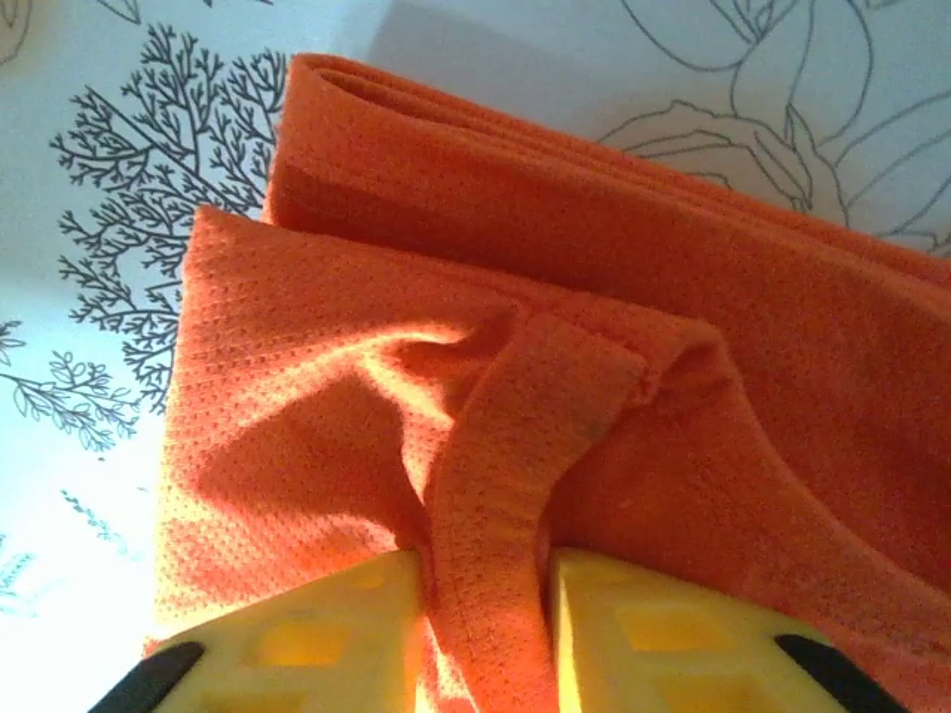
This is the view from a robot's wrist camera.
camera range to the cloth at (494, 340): 2.6 in
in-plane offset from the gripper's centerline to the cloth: 0.0 in right, 1.8 in up
